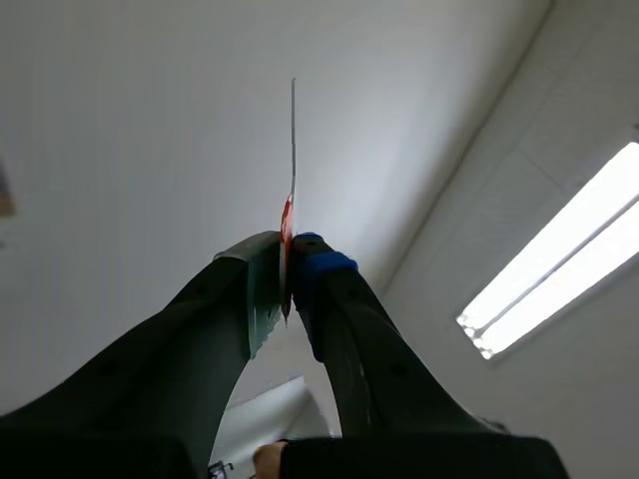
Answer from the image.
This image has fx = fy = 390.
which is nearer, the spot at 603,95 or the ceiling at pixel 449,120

the spot at 603,95

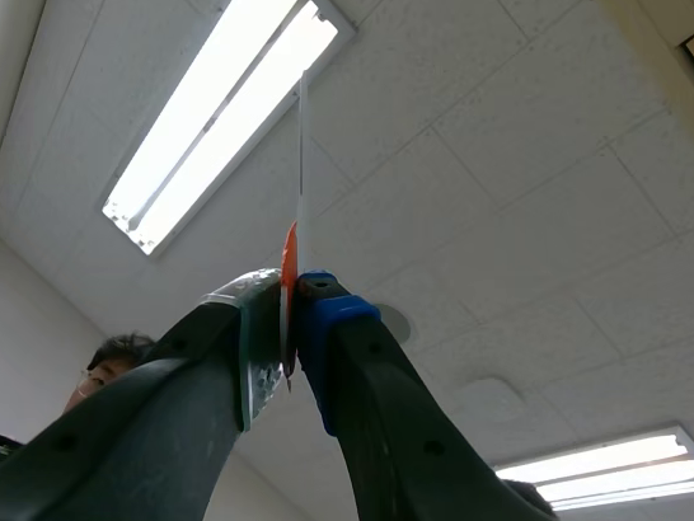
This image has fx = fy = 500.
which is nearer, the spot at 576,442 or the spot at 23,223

the spot at 576,442

